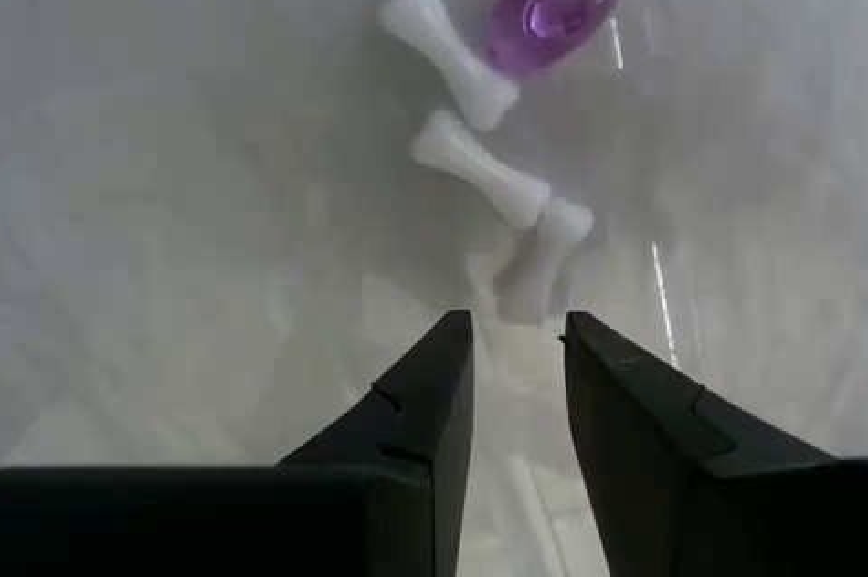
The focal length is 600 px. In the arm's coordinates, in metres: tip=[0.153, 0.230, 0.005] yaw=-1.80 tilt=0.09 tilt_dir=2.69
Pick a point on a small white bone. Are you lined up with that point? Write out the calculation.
Small white bone: at (415, 19)
Going straight down, the gripper lands at: (531, 327)
Offset right in the picture ≈ -0.019 m
Offset up in the picture ≈ 0.056 m
Picture right, in the arm's axes = (cos(yaw), sin(yaw)) = (cos(-1.80), sin(-1.80)) = (-0.227, -0.974)
Picture up, in the arm's axes = (-sin(yaw), cos(yaw)) = (0.974, -0.227)
Move = offset right × picture right + offset up × picture up = -0.019 × (-0.227, -0.974) + 0.056 × (0.974, -0.227) = (0.059, 0.006) m
Goal = tip + move = (0.153, 0.230) + (0.059, 0.006) = (0.212, 0.236) m
Length of the move = √(0.059² + 0.006²) = 0.059 m
Lined up (within 0.02 m)? 0.059 ≥ 0.02, so no
